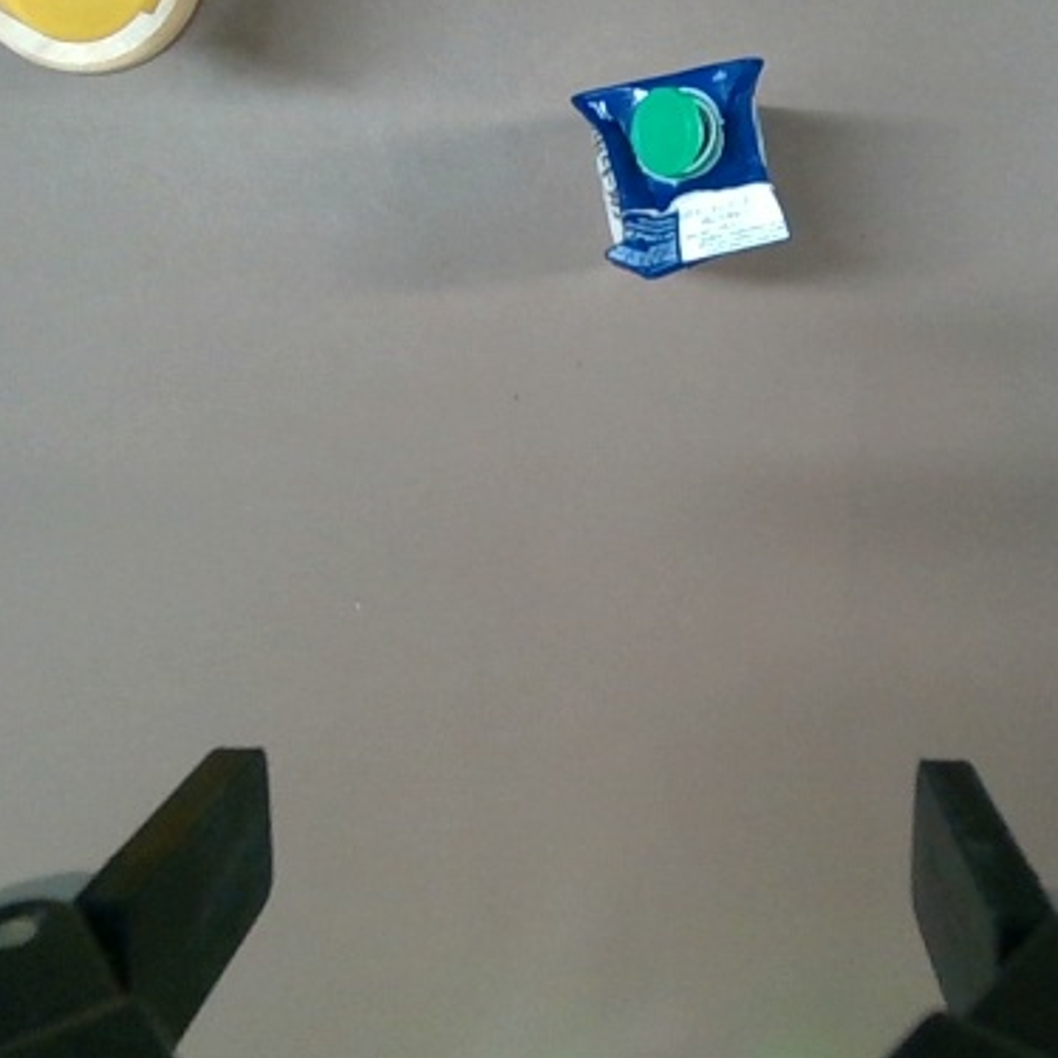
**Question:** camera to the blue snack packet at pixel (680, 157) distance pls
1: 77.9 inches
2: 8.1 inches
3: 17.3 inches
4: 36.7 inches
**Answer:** 3

